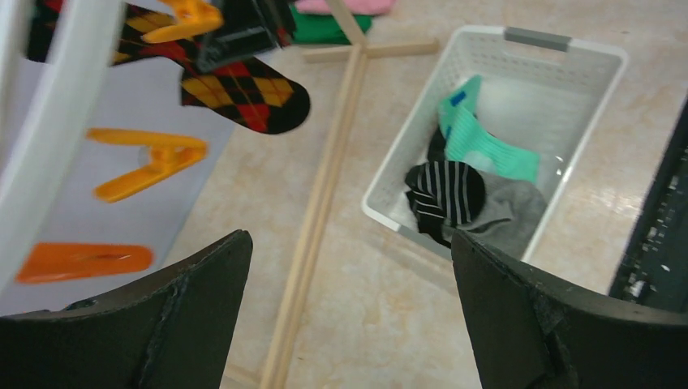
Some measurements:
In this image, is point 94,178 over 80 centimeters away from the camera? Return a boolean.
False

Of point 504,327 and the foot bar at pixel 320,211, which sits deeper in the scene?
foot bar at pixel 320,211

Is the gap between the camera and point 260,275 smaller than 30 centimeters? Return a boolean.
False

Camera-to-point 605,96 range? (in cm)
37.6

